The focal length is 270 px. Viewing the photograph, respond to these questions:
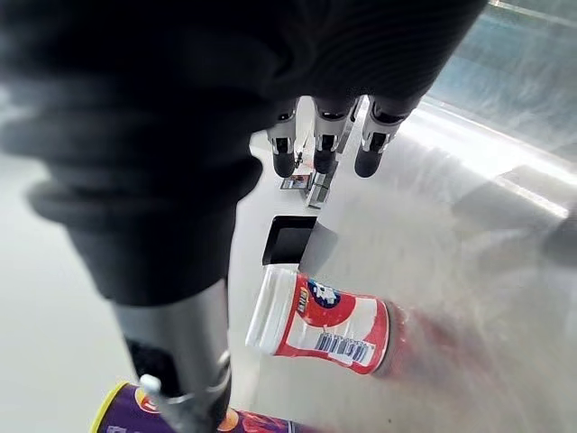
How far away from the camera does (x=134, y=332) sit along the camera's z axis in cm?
7.1

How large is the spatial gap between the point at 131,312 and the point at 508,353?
0.181 metres

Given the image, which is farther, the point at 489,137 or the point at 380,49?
the point at 489,137

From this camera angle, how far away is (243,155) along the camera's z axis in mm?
60

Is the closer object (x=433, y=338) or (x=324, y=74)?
(x=324, y=74)

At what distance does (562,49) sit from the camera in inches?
6.28

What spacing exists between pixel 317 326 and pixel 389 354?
0.076m

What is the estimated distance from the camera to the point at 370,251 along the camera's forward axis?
0.314 m

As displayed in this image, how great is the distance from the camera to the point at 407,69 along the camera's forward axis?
0.231 ft

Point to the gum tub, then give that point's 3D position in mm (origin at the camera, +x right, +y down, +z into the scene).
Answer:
(324, 326), at (32, 74, 206)

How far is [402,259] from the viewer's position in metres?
0.254

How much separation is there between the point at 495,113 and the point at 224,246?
23.3 centimetres

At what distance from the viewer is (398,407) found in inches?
8.08

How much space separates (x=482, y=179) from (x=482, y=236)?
0.044 meters

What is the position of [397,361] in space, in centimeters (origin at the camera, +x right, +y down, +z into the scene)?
(9.3, 10.8, 22.0)

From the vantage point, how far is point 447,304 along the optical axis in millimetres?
193

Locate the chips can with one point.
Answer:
[127,412]

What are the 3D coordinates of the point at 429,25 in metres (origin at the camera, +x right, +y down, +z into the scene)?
(0.032, -0.044, 0.059)

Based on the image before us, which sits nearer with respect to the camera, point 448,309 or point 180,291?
point 180,291
